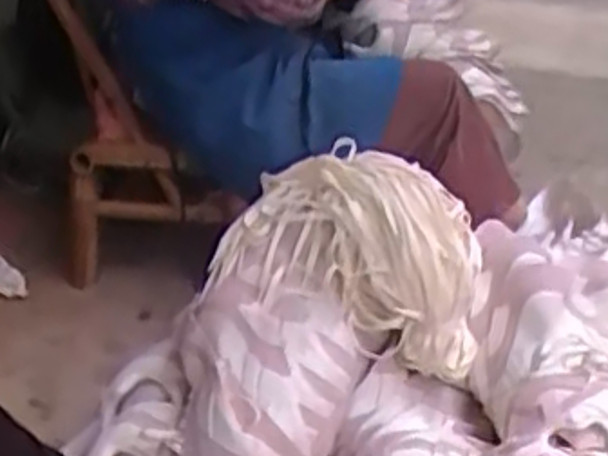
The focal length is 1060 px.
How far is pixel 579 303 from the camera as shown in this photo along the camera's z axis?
118.5 cm

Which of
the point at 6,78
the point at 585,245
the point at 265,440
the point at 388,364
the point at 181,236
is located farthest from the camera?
the point at 6,78

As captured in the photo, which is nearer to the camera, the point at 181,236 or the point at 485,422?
the point at 485,422

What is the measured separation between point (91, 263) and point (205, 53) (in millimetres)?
392

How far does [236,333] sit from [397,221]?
0.675 ft

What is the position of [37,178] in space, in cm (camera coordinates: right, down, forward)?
(-45.9, -8.5, 185.5)

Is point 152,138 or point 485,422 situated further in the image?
point 152,138

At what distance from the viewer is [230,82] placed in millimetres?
1458

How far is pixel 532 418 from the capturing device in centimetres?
106.8

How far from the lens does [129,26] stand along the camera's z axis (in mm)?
1483

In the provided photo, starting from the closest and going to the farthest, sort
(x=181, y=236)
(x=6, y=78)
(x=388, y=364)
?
(x=388, y=364) → (x=181, y=236) → (x=6, y=78)

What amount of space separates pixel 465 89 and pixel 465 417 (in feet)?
1.892

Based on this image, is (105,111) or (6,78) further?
(6,78)

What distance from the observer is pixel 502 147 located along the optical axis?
167.7cm

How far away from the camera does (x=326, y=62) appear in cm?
153.3

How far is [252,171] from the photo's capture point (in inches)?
57.74

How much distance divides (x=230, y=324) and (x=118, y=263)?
25.16 inches

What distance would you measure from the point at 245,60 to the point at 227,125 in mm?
97

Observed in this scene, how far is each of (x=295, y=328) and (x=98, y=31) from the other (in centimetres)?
68.7

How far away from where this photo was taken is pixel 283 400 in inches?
41.95

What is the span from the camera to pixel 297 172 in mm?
1145

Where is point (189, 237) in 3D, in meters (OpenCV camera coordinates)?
(-0.170, 0.015, 1.585)

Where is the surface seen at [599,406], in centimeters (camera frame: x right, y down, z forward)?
(29.9, 18.0, 105.7)
